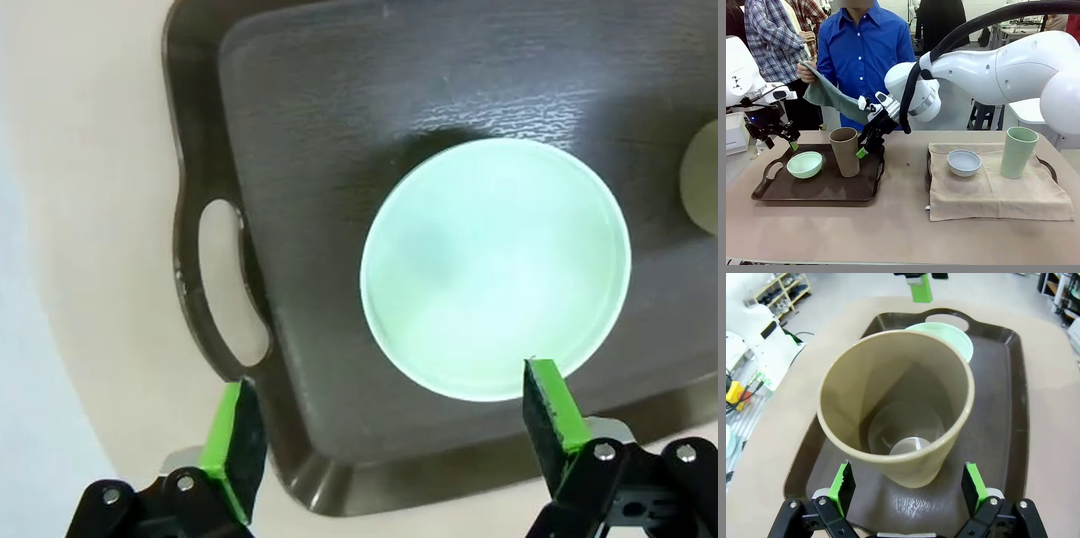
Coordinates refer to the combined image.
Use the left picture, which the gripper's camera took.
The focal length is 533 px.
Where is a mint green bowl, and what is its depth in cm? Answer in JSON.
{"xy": [495, 269], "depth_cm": 26.1}
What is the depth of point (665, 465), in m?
0.09
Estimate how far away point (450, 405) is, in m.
0.28
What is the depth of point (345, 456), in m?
0.28
